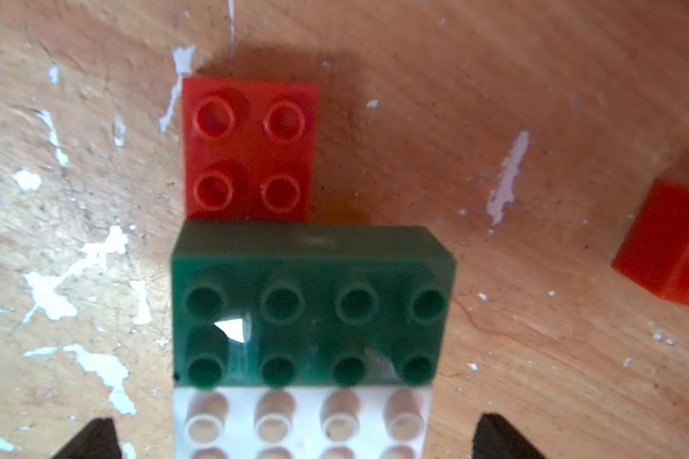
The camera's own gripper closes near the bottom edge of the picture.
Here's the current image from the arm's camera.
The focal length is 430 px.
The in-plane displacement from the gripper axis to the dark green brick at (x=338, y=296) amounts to 0.8 cm to the right and 3.0 cm up.
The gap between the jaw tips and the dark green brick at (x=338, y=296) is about 3.3 cm.
